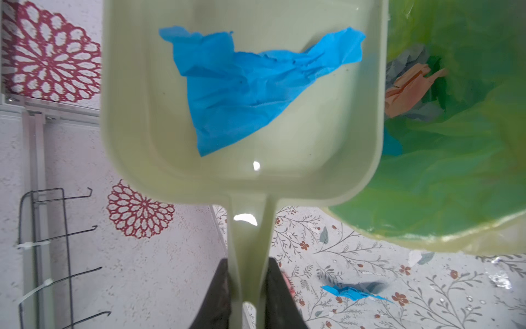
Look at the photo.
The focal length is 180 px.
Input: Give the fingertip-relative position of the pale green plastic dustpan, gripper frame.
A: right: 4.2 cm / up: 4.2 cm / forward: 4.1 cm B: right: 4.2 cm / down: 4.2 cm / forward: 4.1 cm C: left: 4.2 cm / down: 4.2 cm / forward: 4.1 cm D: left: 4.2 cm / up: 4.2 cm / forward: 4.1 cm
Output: A
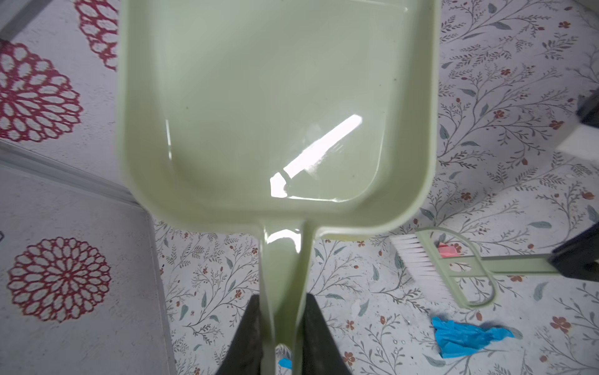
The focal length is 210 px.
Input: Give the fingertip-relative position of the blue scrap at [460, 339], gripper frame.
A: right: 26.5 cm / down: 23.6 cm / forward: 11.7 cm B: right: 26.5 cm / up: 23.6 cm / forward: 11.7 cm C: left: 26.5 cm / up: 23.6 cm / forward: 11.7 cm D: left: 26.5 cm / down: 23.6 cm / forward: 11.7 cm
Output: A
